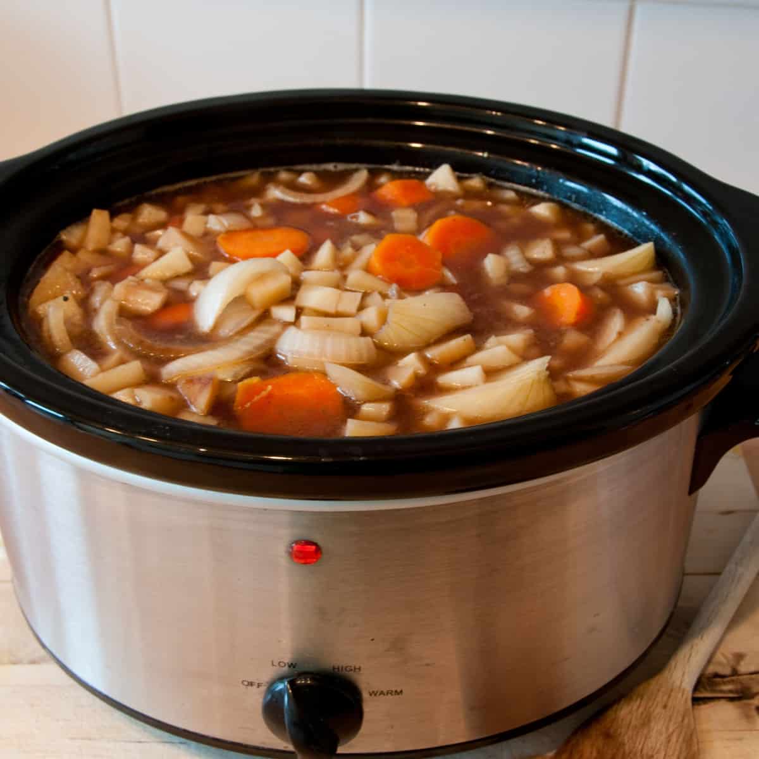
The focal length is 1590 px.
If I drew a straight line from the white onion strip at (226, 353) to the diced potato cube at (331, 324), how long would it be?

around 45 millimeters

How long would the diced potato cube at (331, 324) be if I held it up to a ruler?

around 24 millimeters

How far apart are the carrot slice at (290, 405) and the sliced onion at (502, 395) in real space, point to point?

around 76 millimeters

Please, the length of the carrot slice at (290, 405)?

around 39 millimeters

